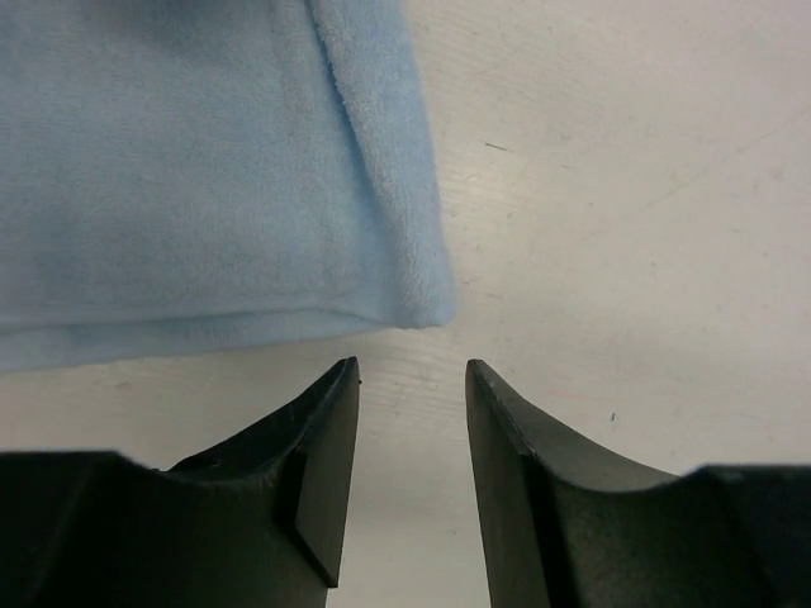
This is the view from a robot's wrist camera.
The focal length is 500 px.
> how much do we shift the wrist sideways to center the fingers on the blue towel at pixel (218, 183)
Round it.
Left by 7 centimetres.
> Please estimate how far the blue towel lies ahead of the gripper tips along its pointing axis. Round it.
Roughly 8 centimetres.
